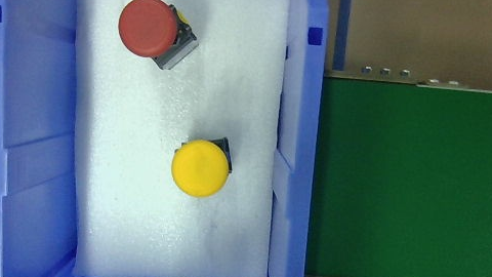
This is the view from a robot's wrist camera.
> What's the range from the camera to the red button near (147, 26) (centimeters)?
30.7 centimeters
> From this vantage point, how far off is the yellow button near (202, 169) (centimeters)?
31.8 centimeters
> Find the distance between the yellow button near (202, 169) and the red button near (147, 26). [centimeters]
10.0 centimeters
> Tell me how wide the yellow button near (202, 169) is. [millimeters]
39 millimeters
